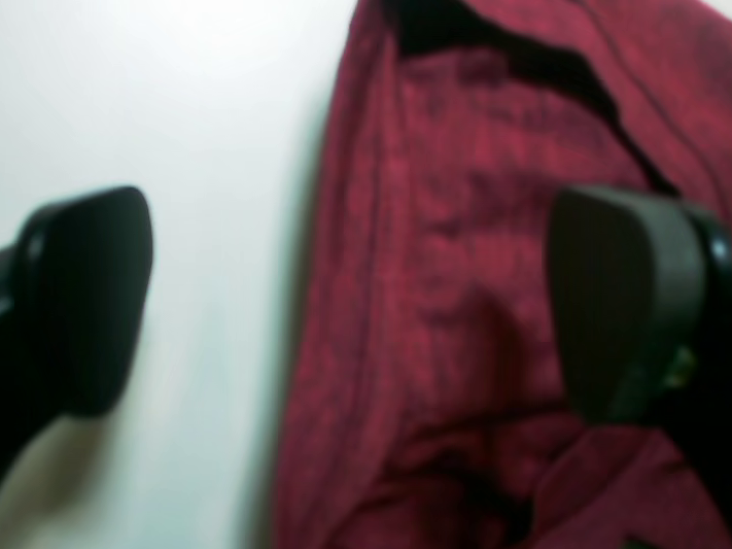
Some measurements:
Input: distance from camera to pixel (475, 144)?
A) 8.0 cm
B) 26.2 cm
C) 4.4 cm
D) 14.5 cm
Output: D)
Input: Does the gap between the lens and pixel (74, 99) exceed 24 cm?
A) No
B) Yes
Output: A)
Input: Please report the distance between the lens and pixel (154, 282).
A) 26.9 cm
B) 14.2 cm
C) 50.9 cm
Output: B)
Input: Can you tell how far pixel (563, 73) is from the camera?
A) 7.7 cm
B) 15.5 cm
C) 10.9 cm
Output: B)
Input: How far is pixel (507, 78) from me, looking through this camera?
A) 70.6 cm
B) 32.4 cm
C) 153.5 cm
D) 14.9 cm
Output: D)
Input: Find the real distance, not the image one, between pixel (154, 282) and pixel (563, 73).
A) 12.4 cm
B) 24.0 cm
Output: A)
